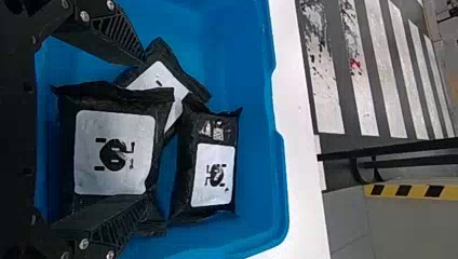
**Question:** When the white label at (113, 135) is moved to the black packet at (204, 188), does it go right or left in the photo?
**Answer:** right

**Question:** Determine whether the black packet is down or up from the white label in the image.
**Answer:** down

